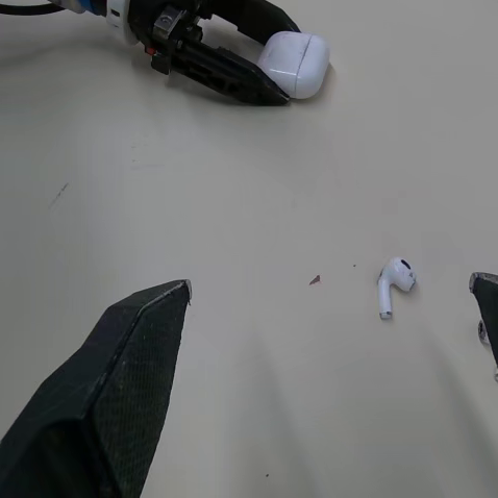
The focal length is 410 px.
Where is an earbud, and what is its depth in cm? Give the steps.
Location: (395, 271)
Endpoints: (378, 304), (408, 264)
Apparent span = √((408 - 378)² + (304 - 264)²) = 50 px
True span ≈ 2.5 cm
Depth = focal length × true span / apparent span = 410 × 2.5 / 50 = 20.5 cm
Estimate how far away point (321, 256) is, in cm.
21.4
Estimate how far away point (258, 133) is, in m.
0.258
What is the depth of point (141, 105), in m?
0.269
